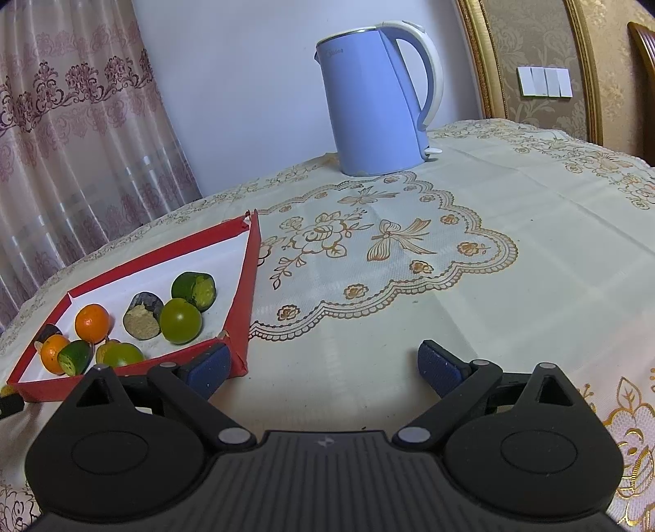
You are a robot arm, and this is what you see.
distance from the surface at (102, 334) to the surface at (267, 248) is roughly 8.0 inches
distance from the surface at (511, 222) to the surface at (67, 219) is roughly 48.6 inches
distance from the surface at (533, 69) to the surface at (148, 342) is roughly 39.9 inches
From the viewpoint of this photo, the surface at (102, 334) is 9.8 inches away.
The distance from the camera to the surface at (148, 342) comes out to 9.2 inches.
